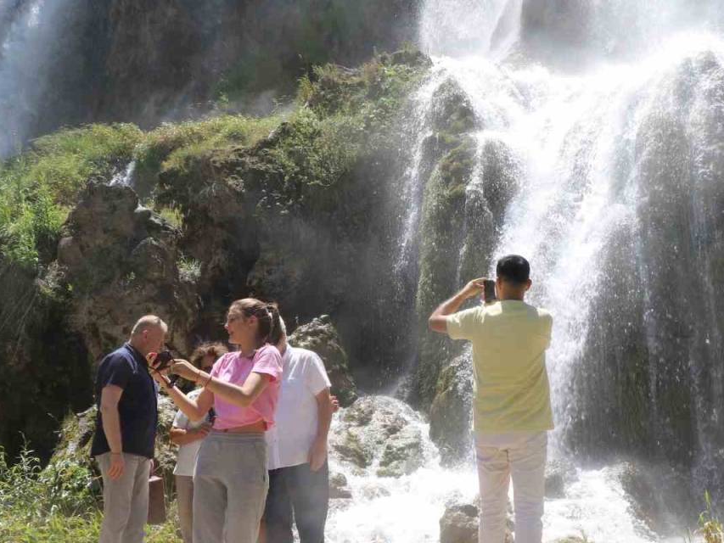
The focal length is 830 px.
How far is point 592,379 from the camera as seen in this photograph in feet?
30.8

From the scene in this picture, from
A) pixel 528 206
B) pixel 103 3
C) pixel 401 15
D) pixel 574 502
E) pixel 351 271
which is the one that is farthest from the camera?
pixel 103 3

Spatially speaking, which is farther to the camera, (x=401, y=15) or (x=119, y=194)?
(x=401, y=15)

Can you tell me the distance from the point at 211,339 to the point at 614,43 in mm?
10475

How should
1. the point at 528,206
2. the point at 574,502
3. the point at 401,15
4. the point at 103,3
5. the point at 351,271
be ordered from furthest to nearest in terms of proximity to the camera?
the point at 103,3 → the point at 401,15 → the point at 351,271 → the point at 528,206 → the point at 574,502

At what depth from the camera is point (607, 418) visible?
9.19 metres

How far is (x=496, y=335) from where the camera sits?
13.5ft

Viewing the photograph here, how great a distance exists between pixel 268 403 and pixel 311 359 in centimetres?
55

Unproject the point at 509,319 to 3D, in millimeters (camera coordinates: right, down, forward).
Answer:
(733, 238, 4096)

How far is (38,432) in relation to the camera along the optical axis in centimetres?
1256

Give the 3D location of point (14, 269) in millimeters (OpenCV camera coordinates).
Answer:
(-5257, -32, 13052)

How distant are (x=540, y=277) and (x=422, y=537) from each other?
4.23m

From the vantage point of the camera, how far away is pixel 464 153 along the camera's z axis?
483 inches

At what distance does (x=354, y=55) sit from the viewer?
21657 millimetres

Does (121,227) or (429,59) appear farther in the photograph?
(429,59)

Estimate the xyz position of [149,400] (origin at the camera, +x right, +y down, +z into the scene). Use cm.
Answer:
(-129, 79, 517)

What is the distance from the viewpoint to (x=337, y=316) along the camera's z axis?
13.2 meters

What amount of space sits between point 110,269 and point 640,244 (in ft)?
23.4

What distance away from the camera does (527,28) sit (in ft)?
61.0

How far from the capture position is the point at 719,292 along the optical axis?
8903 millimetres

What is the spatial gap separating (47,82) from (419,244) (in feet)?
62.4

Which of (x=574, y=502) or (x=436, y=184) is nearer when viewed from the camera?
(x=574, y=502)

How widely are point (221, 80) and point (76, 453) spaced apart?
1620cm
